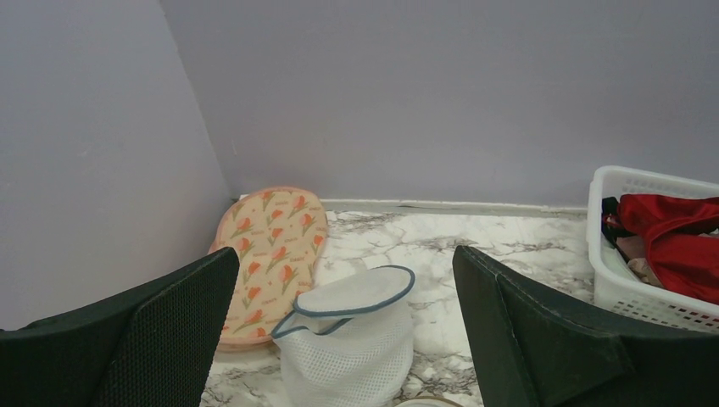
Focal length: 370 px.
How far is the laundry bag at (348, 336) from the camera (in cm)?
44.4
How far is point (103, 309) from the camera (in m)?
0.084
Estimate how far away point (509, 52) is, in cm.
52.3
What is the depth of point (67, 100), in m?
0.385
